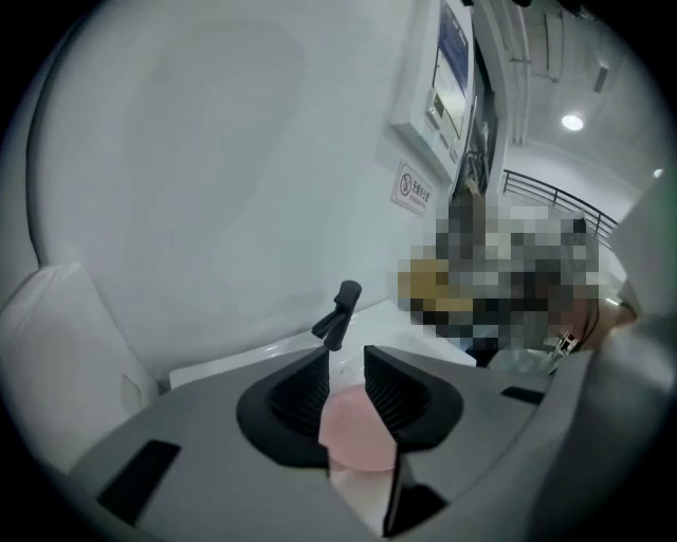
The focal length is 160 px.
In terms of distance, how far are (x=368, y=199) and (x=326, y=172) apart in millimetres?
132

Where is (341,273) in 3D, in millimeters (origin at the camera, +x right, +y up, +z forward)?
(4, -8, 396)

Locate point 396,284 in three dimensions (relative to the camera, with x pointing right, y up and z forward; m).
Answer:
(0.231, -0.057, 0.630)

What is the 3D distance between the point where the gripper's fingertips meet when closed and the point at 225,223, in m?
0.222

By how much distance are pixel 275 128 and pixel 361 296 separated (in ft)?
1.521

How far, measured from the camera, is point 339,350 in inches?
14.47

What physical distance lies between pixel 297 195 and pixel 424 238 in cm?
59.0

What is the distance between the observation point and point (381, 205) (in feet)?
1.277

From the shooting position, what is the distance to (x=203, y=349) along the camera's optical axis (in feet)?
0.756

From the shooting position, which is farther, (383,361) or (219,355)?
(219,355)

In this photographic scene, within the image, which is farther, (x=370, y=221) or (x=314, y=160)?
(x=370, y=221)

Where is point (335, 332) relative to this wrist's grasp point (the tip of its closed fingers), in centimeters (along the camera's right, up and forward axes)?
(-1.6, -8.7, 23.4)

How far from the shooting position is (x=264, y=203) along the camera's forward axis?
0.218m

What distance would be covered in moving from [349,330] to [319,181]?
1.234 ft

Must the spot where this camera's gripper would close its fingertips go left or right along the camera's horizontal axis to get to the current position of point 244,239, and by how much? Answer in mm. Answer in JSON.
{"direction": "left", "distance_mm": 152}

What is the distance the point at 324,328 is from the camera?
27.3 centimetres

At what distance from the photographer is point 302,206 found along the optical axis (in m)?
0.261

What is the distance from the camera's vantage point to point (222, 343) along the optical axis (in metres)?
0.255

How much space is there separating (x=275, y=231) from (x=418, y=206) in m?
0.489

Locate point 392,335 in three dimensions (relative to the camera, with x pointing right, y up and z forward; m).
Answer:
(0.169, -0.205, 0.472)

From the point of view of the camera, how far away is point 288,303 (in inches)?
12.89

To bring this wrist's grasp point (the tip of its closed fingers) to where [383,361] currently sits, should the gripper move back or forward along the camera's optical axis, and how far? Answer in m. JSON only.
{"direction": "back", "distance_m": 0.025}

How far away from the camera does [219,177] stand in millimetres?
161

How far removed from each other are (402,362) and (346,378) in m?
0.359

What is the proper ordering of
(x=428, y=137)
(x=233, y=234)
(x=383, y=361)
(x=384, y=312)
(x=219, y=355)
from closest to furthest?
(x=383, y=361) → (x=233, y=234) → (x=219, y=355) → (x=428, y=137) → (x=384, y=312)

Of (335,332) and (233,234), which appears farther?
(335,332)

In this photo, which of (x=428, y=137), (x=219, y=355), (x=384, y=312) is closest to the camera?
(x=219, y=355)
